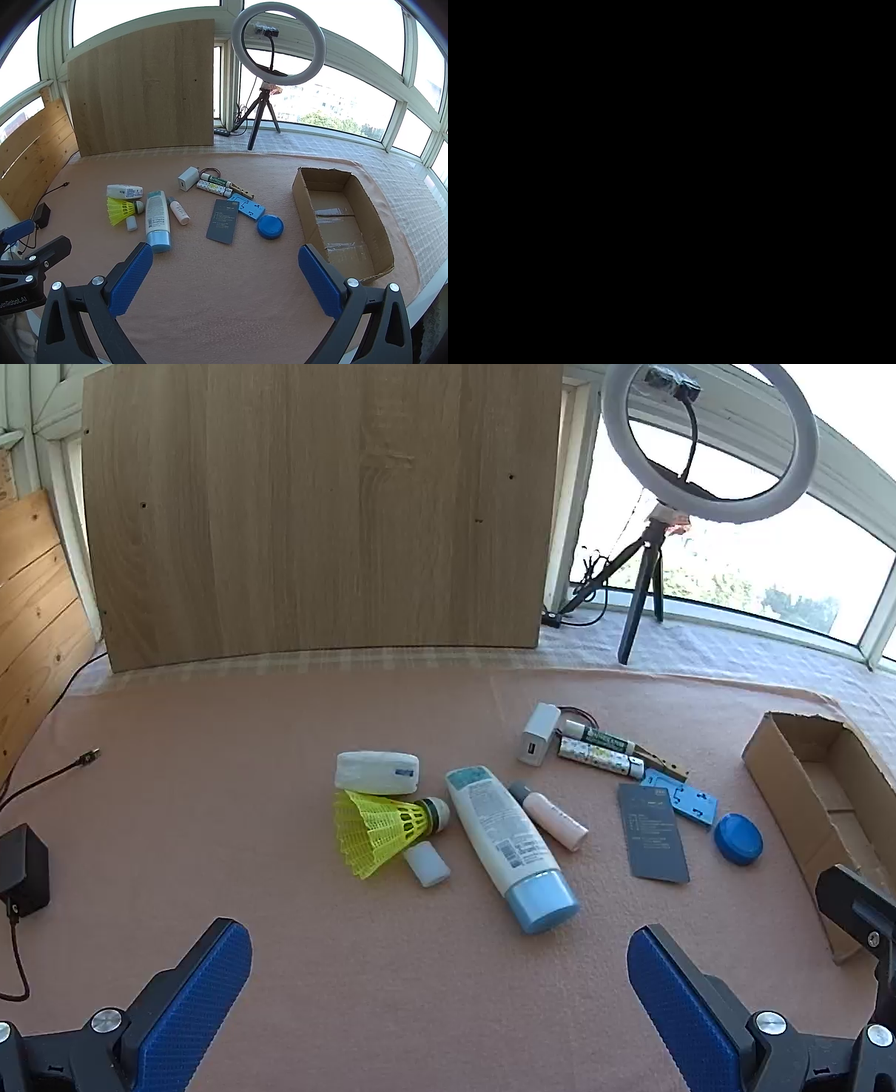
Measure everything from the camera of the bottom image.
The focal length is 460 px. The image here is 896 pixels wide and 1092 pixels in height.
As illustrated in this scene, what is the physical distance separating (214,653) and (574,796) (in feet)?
1.44

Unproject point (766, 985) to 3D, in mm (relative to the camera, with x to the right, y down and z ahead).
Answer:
(244, 183, 239)

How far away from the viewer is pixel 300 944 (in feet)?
0.85

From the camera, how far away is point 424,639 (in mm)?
538

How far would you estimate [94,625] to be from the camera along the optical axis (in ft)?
1.74

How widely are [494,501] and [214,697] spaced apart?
0.37 metres

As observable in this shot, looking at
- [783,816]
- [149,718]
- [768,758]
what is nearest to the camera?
[783,816]

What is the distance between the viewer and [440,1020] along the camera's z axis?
0.23 m

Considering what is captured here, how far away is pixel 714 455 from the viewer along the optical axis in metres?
0.43

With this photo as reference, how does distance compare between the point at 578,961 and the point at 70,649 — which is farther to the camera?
the point at 70,649

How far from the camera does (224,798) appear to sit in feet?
1.14

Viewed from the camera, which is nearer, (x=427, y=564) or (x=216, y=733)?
(x=216, y=733)

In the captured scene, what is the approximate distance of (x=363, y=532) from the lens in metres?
0.46

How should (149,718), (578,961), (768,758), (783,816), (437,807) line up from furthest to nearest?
(149,718)
(768,758)
(783,816)
(437,807)
(578,961)

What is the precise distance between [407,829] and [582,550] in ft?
1.56

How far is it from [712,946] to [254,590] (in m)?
0.57

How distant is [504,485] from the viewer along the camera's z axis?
45.3 cm

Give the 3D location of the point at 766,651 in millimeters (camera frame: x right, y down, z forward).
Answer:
(575, -159, 675)

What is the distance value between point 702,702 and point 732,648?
24.7 centimetres

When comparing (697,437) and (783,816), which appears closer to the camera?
(783,816)

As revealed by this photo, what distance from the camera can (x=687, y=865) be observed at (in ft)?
1.06

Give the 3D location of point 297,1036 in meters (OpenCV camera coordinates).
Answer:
(-0.089, 0.178, 0.212)

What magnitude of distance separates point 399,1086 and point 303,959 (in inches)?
3.99
